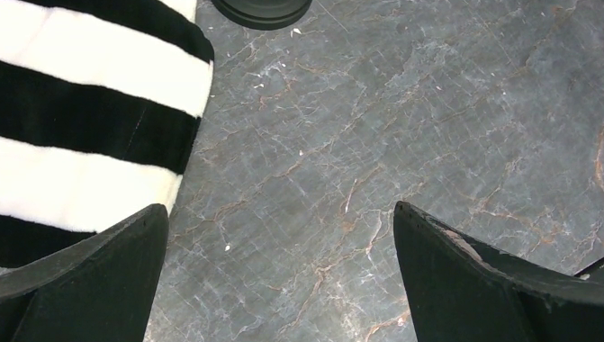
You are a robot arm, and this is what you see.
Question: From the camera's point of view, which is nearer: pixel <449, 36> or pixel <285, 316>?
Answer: pixel <285, 316>

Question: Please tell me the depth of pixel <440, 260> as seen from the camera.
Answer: 106 millimeters

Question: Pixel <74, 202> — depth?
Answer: 271 millimeters

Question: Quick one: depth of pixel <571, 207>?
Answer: 412 millimeters

